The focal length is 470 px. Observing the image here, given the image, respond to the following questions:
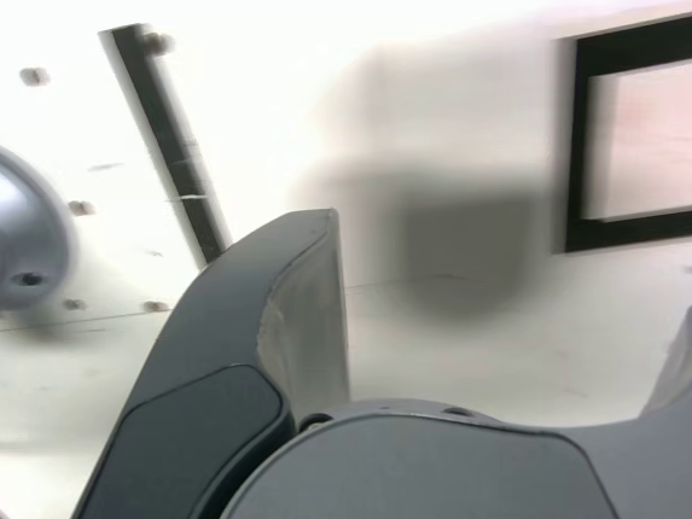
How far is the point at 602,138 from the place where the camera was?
8.52 inches

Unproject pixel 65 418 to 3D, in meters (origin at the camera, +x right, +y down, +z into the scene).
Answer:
(-0.207, 0.117, 0.339)

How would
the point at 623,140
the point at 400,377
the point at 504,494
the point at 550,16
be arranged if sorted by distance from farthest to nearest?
the point at 400,377, the point at 623,140, the point at 550,16, the point at 504,494

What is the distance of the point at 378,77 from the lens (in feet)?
0.67

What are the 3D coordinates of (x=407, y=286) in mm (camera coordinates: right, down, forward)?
(34, 15, 264)

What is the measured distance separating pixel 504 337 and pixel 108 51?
25.4cm

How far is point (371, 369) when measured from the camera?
30.0 centimetres

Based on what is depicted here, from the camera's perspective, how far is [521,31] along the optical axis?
7.64 inches

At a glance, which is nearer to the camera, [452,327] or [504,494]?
[504,494]

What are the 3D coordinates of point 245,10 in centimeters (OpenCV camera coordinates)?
(-4.2, -10.3, 19.3)

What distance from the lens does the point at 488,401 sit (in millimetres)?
311

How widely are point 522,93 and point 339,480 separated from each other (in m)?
0.20

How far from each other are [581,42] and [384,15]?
0.270ft

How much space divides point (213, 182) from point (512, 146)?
0.14m

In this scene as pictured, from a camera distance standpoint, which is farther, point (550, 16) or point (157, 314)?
point (157, 314)

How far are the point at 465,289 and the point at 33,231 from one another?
23.4 cm

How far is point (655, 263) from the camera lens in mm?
251

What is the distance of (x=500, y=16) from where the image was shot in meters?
0.19

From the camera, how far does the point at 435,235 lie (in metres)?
0.25

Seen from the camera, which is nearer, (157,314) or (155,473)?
(155,473)

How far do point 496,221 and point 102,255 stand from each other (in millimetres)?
216

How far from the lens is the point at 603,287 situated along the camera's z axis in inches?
10.23

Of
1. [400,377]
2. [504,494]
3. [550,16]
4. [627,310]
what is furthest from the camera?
[400,377]
